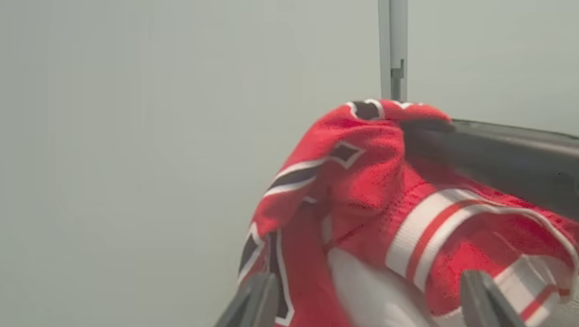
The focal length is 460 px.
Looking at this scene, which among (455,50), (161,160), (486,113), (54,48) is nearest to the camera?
(54,48)

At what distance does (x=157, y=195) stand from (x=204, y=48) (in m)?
0.217

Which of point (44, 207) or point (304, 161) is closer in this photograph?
point (304, 161)

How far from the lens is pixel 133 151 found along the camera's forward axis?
2.249 feet

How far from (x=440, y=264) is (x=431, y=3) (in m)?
0.879

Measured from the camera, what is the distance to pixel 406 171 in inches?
6.33

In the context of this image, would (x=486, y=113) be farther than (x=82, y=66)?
Yes

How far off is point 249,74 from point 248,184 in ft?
0.563

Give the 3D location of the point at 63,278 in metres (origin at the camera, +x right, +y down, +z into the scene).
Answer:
(-0.303, 0.157, 0.664)

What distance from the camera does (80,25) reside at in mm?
627

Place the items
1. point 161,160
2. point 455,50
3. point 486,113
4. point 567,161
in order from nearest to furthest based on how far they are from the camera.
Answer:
point 567,161 < point 161,160 < point 455,50 < point 486,113

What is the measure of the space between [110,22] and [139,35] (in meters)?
0.034

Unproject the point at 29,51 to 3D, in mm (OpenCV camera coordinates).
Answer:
(-289, -122, 605)

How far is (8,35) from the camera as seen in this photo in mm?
593

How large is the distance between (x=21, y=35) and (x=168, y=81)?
16.8cm

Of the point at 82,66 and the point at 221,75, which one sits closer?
the point at 82,66

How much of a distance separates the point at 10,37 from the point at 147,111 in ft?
0.537

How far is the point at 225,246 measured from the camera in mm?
788

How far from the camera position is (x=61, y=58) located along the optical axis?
2.046ft

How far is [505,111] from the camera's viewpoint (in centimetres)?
112.4

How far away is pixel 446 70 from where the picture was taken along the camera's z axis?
986 millimetres

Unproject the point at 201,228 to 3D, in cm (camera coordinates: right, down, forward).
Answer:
(-13.7, 10.4, 76.1)

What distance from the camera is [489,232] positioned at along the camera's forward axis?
0.472 feet
